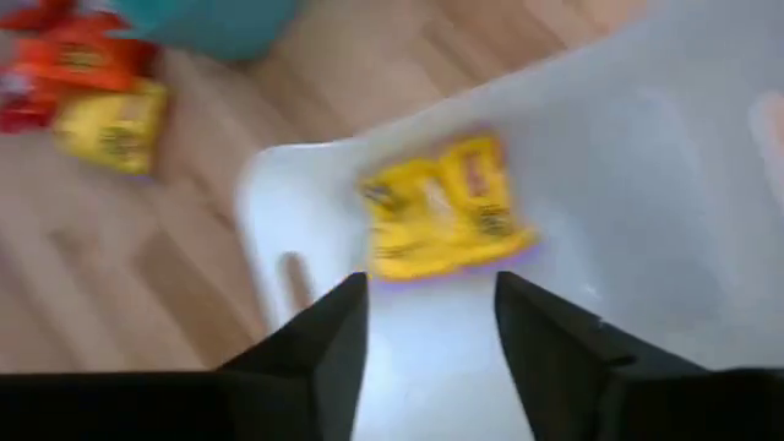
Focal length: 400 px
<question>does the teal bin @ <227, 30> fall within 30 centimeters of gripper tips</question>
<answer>Yes.</answer>
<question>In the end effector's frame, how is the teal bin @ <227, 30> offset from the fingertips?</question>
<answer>10.6 centimeters left / 7.8 centimeters up / 14.4 centimeters forward.</answer>
